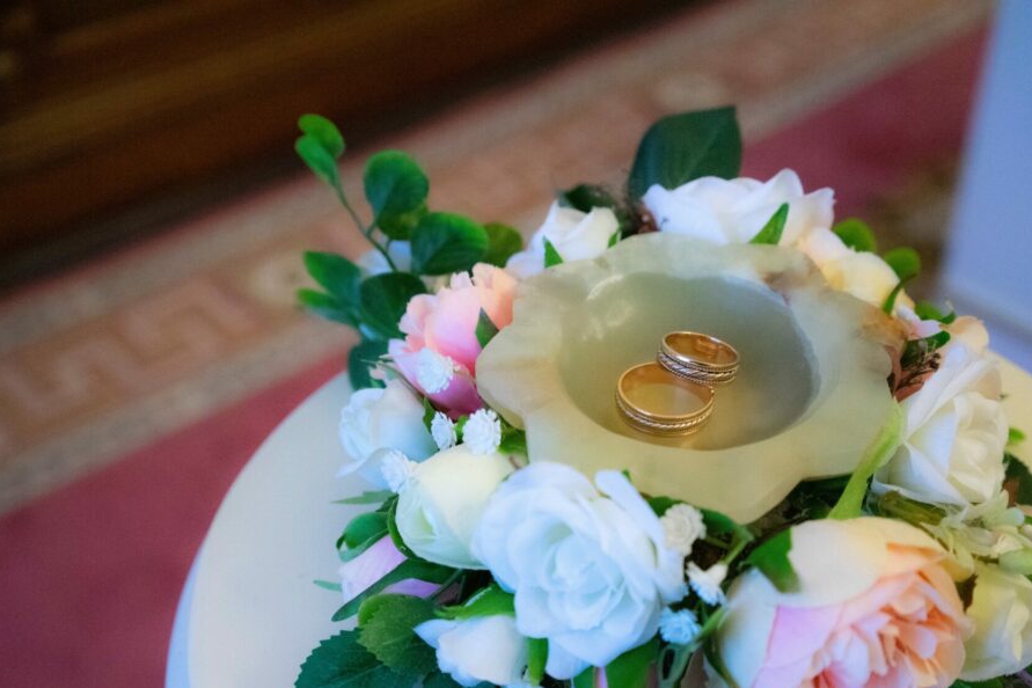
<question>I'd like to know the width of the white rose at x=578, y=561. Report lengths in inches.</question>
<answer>1.7 in</answer>
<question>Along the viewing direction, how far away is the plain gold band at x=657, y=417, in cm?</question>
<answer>38.4 cm</answer>
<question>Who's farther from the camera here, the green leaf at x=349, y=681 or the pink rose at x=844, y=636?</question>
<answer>The green leaf</answer>
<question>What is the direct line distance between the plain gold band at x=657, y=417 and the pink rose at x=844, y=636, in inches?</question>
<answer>2.9 in</answer>
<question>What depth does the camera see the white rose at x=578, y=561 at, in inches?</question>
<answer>13.7 in</answer>
